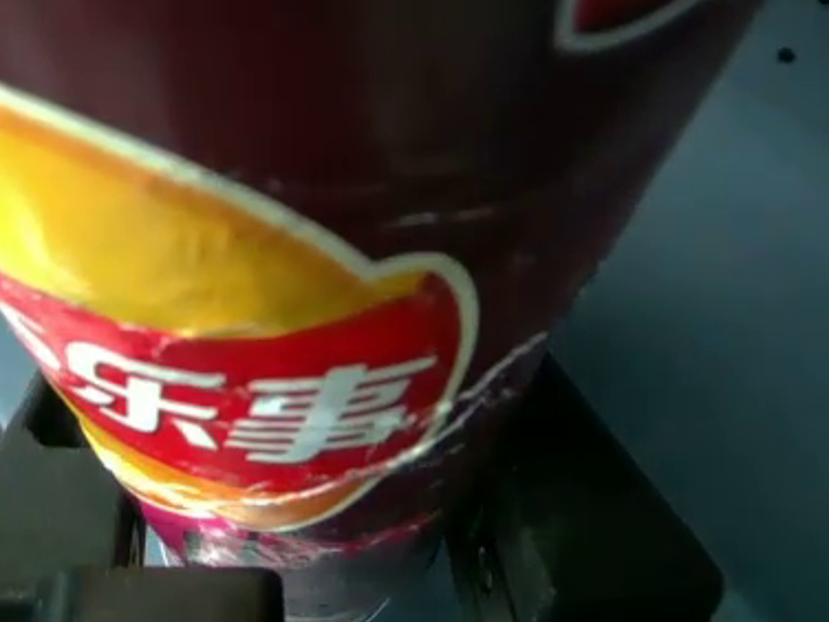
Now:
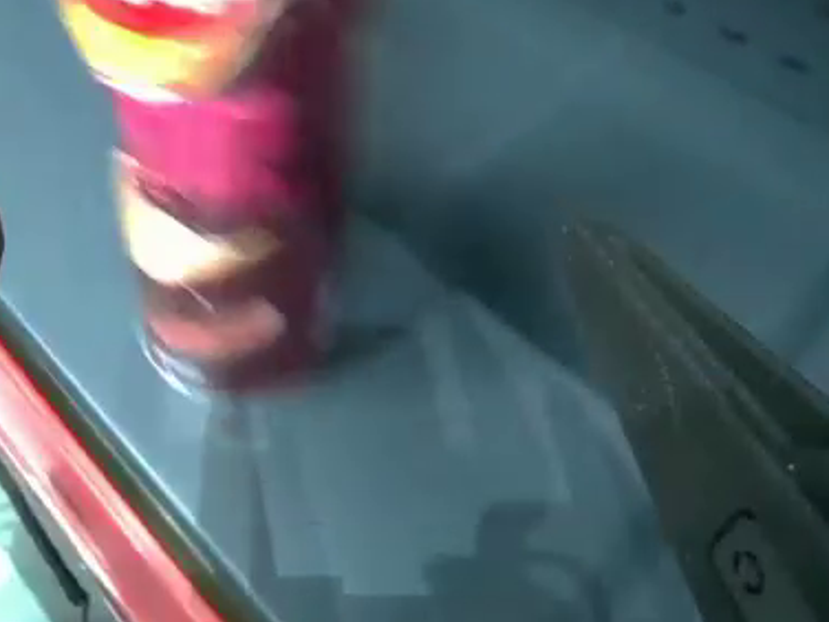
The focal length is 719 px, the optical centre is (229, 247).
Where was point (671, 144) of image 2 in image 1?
[776, 215]
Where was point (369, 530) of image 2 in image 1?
out of view
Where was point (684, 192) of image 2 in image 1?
[795, 277]
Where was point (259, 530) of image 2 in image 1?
out of view
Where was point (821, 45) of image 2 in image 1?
out of view
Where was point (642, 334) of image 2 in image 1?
on the gripper
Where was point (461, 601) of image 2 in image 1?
out of view
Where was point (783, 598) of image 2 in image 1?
on the gripper
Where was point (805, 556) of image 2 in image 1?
on the gripper
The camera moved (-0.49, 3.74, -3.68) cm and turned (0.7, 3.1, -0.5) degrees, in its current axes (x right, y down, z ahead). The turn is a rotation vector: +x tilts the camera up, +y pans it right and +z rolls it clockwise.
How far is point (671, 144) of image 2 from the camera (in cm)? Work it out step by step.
Match in image 1: (776, 215)
Lens distortion: too large to triangulate
Depth ≈ 30.3 cm
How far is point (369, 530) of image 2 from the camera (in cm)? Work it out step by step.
Match in image 1: out of view, so can't triangulate
Depth ≈ 22.0 cm
